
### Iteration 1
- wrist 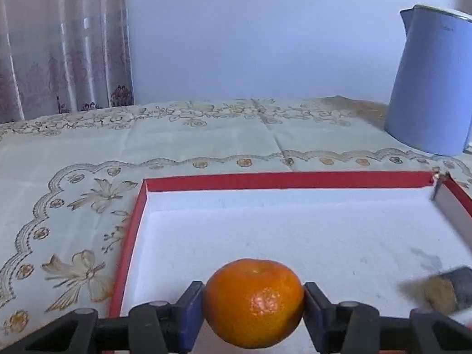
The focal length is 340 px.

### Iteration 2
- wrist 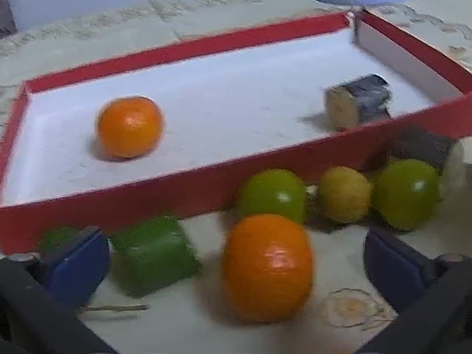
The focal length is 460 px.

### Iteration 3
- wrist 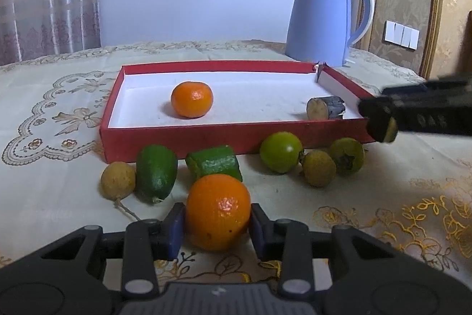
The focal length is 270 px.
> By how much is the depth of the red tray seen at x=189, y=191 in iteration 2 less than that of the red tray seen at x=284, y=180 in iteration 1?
8.7 centimeters.
